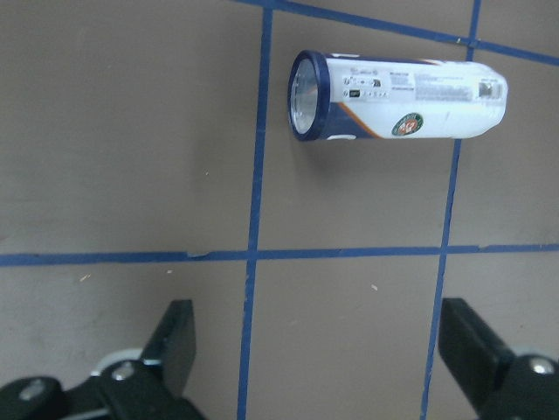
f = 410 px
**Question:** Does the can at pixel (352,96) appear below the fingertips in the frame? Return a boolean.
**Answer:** false

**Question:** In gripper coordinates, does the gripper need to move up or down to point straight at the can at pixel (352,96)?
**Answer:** up

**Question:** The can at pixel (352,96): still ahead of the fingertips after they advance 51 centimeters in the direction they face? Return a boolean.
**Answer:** false

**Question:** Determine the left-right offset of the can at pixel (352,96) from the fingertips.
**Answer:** right 0.039 meters

